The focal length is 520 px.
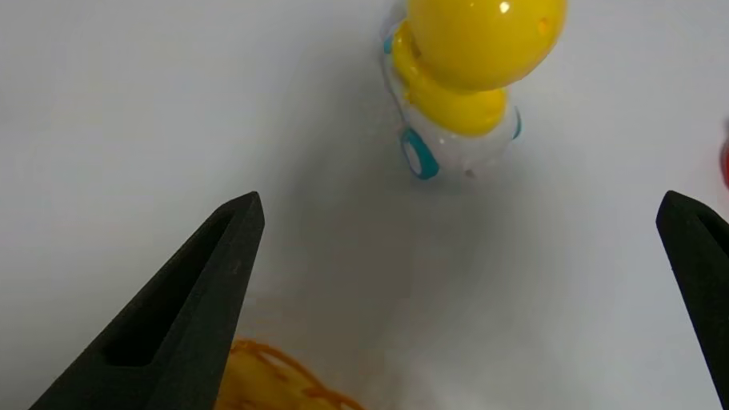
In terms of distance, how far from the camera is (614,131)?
28.9 centimetres

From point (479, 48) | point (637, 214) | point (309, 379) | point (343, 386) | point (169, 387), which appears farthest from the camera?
point (637, 214)

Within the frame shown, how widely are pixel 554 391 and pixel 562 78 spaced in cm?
17.4

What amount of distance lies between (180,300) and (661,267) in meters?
0.268

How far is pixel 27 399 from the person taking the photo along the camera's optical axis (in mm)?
238

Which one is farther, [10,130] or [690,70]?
[690,70]

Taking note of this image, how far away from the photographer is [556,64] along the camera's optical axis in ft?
0.968

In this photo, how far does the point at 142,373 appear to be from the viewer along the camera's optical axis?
0.073m

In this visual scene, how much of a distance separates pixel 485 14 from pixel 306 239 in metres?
0.144

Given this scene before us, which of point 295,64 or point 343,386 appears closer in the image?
point 343,386

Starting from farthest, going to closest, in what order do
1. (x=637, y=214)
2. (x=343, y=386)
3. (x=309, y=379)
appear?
(x=637, y=214) → (x=343, y=386) → (x=309, y=379)

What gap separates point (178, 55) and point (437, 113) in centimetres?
14.2

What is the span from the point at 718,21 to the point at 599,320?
207mm

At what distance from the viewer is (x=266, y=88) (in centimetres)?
27.9

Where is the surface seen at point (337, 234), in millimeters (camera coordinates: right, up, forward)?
(-13, -15, 266)

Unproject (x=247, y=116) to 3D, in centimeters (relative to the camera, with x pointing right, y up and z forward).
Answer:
(-5.9, 4.5, 27.5)

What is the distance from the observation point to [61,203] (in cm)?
25.8

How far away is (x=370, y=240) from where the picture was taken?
0.875 feet

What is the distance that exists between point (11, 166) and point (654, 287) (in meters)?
0.331

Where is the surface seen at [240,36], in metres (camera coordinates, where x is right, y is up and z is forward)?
(-0.064, 0.088, 0.284)

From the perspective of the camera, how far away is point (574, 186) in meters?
0.280

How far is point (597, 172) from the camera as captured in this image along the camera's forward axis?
28.3 centimetres
